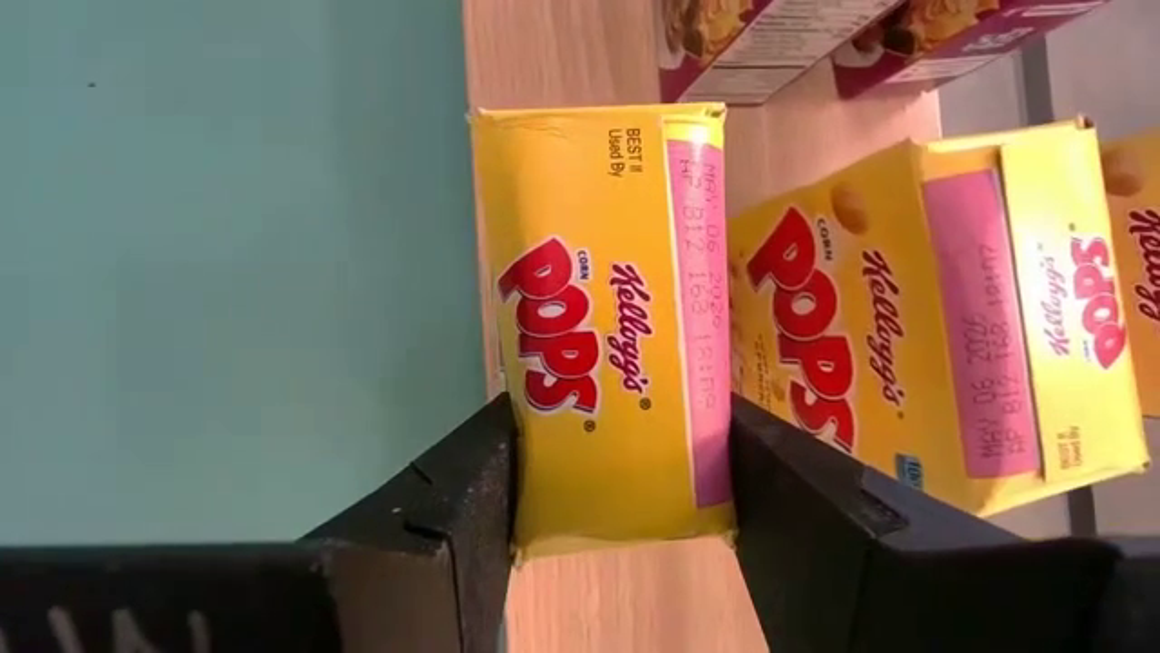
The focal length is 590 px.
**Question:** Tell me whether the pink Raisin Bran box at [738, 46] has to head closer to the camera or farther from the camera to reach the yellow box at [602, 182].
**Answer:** Closer.

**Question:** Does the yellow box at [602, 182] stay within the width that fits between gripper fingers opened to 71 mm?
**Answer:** Yes.

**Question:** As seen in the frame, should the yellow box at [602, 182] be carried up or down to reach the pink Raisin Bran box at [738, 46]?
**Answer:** Up.

